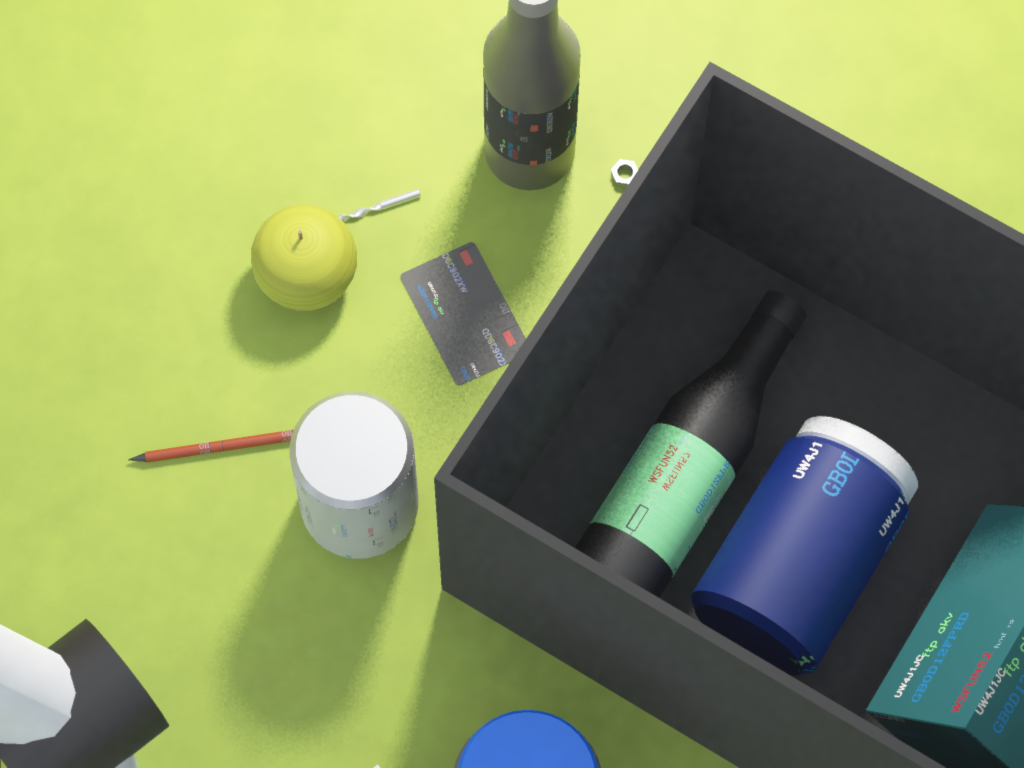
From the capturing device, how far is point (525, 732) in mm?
1648

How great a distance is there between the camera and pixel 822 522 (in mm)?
1717

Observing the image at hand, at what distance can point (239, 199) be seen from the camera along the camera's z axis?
1.885m

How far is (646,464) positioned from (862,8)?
37.9cm

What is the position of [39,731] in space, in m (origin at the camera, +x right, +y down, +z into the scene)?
(-0.234, 0.172, 1.429)

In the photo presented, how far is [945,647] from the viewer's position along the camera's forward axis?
5.621 feet

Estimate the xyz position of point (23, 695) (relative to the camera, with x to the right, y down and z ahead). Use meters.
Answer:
(-0.239, 0.153, 1.414)

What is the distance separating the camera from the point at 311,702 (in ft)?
5.805

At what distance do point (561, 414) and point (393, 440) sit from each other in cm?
14.6

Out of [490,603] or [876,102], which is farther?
[876,102]

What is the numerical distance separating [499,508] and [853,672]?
30.9 centimetres

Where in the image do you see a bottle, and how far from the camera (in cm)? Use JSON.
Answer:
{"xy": [531, 95], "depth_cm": 175.7}

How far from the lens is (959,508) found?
181.1 cm

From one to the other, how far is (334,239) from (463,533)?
0.831ft

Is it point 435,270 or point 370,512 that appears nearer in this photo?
point 370,512

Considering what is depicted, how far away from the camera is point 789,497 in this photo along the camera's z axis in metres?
1.727

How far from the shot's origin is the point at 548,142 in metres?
1.824
